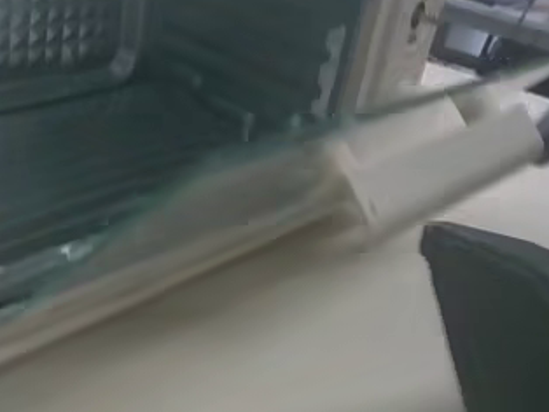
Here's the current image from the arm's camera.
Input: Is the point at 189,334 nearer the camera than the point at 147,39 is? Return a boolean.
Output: True
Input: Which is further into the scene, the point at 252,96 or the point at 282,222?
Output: The point at 252,96
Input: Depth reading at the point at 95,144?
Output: About 39.1cm
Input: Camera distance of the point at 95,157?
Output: About 37.7cm
